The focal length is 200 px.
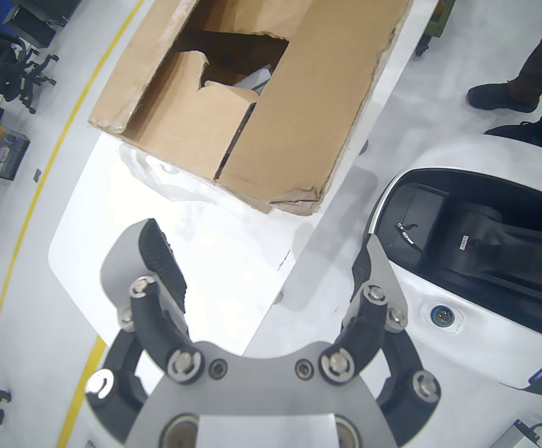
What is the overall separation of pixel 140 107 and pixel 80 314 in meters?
1.727

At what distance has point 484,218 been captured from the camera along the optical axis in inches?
21.03

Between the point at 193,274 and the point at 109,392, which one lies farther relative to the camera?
the point at 193,274

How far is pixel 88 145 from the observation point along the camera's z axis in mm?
1483

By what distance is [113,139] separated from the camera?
0.479 m

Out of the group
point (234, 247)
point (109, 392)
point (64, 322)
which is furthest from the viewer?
point (64, 322)

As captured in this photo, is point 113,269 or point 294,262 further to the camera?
point 294,262

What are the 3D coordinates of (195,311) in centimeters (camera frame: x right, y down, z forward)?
(-13.4, 15.7, 35.1)

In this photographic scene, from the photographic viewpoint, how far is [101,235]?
44.5 centimetres

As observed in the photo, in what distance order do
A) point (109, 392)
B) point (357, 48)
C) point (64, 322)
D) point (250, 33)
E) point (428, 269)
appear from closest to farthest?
point (109, 392)
point (357, 48)
point (250, 33)
point (428, 269)
point (64, 322)

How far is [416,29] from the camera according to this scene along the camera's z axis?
0.321 meters

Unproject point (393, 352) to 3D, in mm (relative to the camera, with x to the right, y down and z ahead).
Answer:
(48, 50, 77)

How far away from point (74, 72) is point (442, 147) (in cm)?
297.7

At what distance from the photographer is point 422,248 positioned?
1.899 feet

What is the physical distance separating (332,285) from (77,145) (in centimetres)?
216.5

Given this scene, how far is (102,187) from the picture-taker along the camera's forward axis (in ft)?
1.527

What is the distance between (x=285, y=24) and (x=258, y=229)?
26.8 cm

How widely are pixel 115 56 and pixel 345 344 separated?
2.531 meters

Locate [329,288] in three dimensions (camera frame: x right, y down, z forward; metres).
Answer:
(0.249, 0.271, 0.860)

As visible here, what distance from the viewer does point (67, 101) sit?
1.696m

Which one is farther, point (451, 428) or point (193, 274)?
point (451, 428)

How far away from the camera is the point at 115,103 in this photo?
0.784 feet

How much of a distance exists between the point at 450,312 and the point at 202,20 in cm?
72.1
